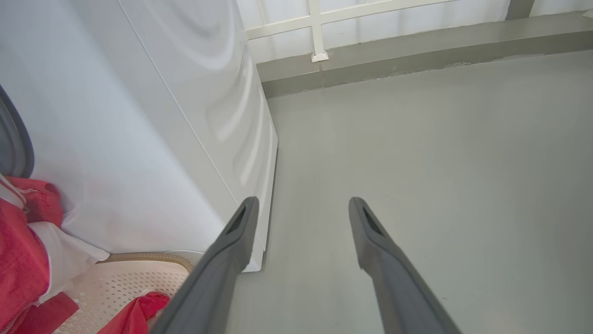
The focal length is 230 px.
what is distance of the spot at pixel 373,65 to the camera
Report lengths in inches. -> 36.0 in
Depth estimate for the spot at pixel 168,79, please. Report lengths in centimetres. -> 23.2 cm
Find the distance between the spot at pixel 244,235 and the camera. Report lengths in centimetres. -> 8.8 cm
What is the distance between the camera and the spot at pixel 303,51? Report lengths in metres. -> 1.078 m
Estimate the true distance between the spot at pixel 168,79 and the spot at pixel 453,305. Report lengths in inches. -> 19.6 in
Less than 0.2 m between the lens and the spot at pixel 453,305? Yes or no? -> No
